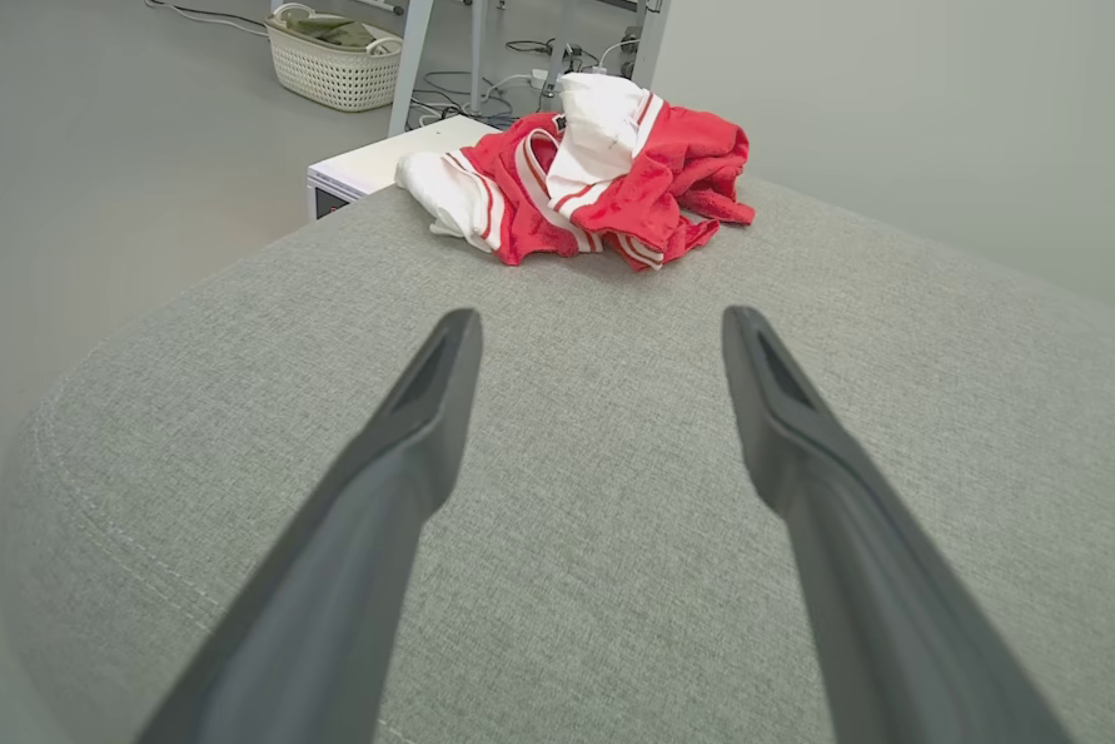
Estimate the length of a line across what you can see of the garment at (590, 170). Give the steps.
Real span ≈ 23.4 cm
Endpoints: (398, 165), (737, 175)
Span in pixels = sqrt((737 - 398)^2 + (175 - 165)^2) = 339 px
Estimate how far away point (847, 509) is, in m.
0.068
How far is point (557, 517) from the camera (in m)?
0.233
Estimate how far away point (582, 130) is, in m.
0.359
